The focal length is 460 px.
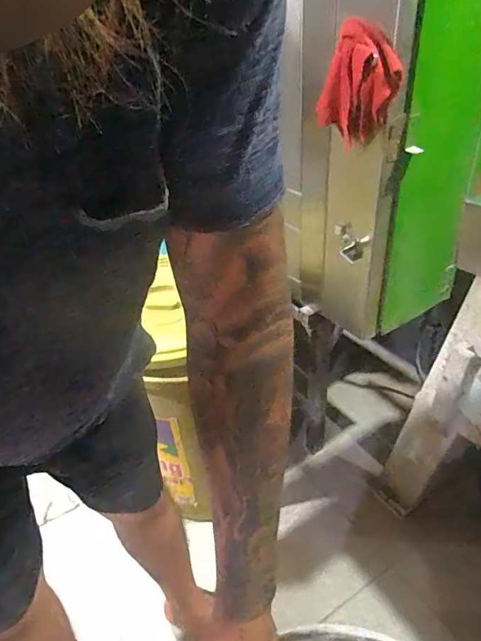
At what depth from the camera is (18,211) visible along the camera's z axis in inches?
11.04

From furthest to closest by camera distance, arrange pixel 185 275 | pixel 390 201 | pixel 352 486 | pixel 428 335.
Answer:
pixel 428 335, pixel 352 486, pixel 390 201, pixel 185 275

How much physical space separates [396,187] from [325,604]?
2.934ft

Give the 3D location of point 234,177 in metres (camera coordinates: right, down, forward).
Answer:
(-0.004, -0.090, 0.288)

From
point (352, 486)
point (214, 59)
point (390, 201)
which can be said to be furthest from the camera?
point (352, 486)

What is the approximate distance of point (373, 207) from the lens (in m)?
0.807

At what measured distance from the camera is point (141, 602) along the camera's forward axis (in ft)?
3.416

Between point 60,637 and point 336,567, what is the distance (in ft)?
2.002

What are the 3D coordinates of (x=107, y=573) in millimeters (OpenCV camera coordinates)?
(-304, 578, 1048)

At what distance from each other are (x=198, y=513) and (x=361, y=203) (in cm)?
82.2

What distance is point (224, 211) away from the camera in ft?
0.969

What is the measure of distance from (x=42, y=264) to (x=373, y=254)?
0.684m

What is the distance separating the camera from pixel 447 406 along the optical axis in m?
0.916

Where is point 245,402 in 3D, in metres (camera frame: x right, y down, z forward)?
(0.004, 0.062, 0.349)

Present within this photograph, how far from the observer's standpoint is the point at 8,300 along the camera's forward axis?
30.0 cm

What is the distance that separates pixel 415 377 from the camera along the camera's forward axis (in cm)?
155.1

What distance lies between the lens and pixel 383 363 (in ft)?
5.490

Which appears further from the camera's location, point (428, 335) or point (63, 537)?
point (428, 335)

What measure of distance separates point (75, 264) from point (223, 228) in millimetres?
104

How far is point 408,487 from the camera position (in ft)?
3.539

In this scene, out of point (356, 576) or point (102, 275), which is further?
point (356, 576)

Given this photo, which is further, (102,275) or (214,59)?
(102,275)

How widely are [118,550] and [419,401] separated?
789 millimetres
